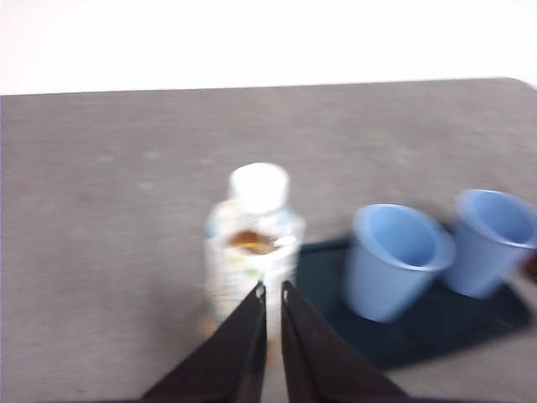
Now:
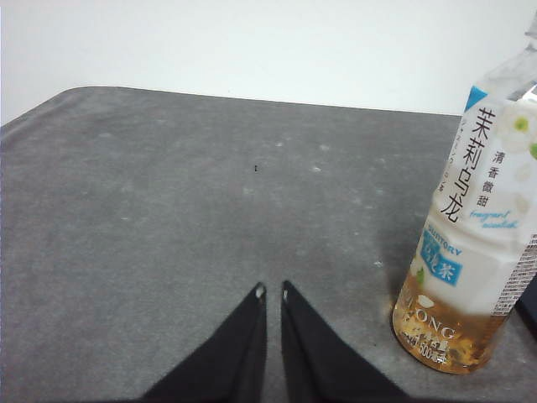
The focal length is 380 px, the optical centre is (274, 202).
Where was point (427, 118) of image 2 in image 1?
[246, 95]
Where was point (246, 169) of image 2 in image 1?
[75, 202]
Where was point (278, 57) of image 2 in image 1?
[85, 48]
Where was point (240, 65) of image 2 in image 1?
[43, 61]
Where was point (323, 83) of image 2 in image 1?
[141, 69]
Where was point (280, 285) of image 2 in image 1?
[124, 331]
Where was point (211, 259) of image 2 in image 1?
[58, 323]
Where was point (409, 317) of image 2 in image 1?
hidden
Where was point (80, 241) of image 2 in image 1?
out of view
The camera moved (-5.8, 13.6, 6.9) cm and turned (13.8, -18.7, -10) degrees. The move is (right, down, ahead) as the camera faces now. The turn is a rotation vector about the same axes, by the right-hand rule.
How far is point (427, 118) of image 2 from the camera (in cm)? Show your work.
Match in image 1: (246, 95)
Lens distortion: small
Without the rotation = (246, 95) rotated by (-13.8, 18.7, 10) degrees = (382, 195)
Disparity in y = 195 - 118 = 77 px
Pixels from centre = 195 - 202 = -7 px
Depth = (focal length * move down - pixels from centre * move ahead) / disparity = (380 * 13.6 - (-7) * 6.9) / 77 = (5168 - (-48.3)) / 77 = 5216.3 / 77 = 67.7 cm
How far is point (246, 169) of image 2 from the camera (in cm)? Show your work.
Match in image 1: (75, 202)
Lens distortion: small
Without the rotation = (75, 202) rotated by (-13.8, 18.7, 10) degrees = (207, 269)
Disparity in y = 269 - 169 = 100 px
Pixels from centre = 269 - 202 = 67 px
Depth = (focal length * move down - pixels from centre * move ahead) / disparity = (380 * 13.6 - 67 * 6.9) / 100 = (5168 - 462.3) / 100 = 4705.7 / 100 = 47.1 cm
